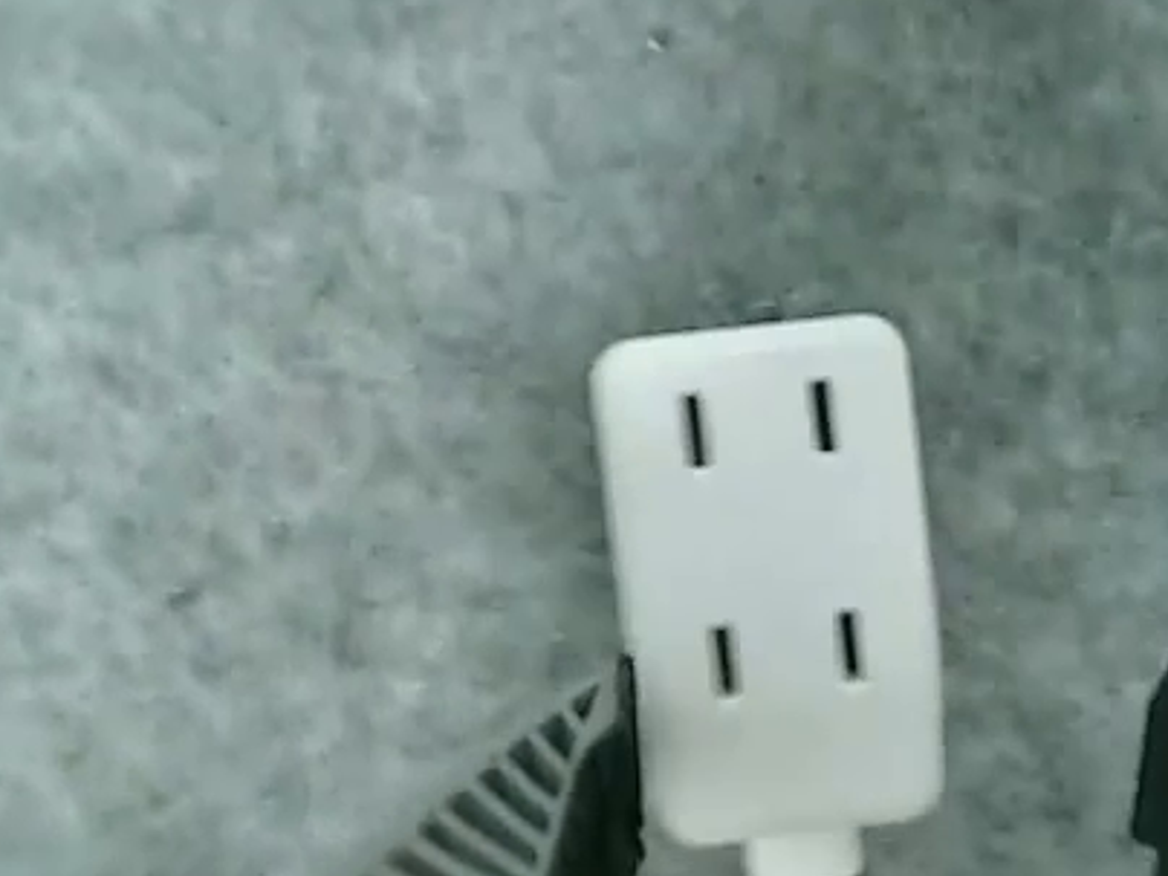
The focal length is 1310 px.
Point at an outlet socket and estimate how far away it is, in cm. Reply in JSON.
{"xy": [764, 570], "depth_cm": 12.5}
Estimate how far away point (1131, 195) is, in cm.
13.7
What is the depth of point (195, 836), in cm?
13.7
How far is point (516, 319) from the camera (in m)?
0.128
